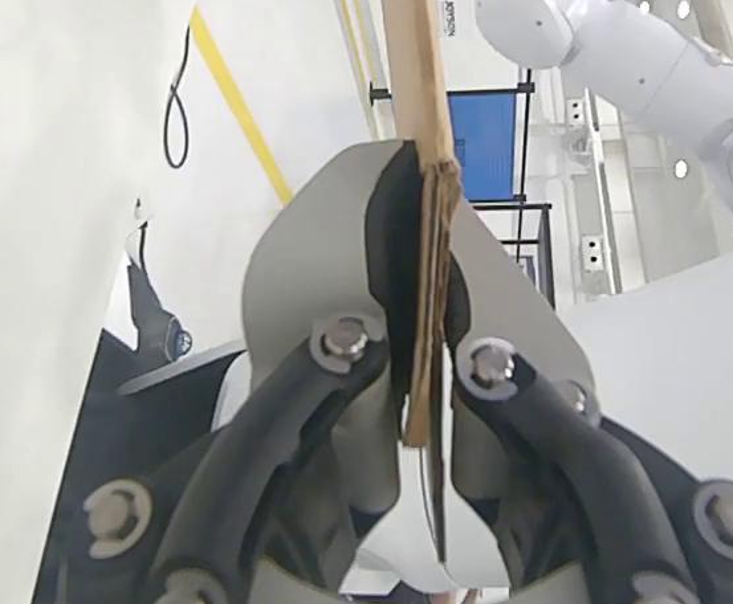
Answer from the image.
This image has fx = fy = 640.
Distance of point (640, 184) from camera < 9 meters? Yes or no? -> Yes.
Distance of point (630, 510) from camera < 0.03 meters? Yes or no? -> No.
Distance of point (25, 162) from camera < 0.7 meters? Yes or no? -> Yes.
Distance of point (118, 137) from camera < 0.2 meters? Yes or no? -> No.
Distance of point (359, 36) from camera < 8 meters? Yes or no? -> Yes.
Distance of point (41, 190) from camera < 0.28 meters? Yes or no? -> No.
